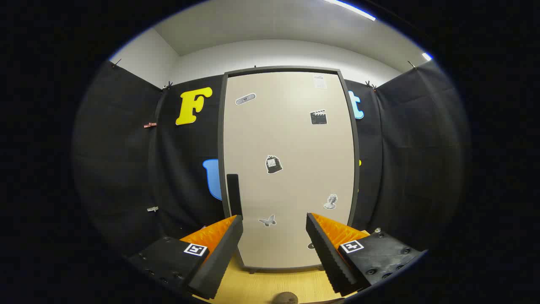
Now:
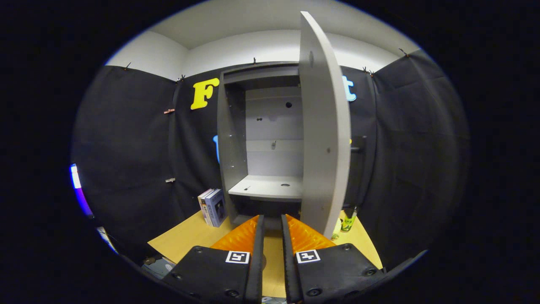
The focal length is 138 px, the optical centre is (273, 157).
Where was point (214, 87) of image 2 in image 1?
[206, 98]
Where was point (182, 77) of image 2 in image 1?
[169, 84]
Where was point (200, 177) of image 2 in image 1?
[185, 207]
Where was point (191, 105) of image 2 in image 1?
[177, 120]
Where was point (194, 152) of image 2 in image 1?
[180, 174]
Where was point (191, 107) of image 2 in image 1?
[176, 122]
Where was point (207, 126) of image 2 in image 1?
[194, 146]
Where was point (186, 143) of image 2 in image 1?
[170, 164]
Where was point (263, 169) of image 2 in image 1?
hidden
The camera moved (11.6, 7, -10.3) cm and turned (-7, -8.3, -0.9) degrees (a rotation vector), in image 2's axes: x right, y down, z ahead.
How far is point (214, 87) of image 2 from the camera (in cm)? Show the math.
Same point in image 1: (206, 98)
Lens distortion: too large to triangulate
Depth by eye ≈ 88.3 cm
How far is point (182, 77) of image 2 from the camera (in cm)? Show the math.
Same point in image 1: (169, 84)
Lens distortion: too large to triangulate
Depth by eye ≈ 88.5 cm
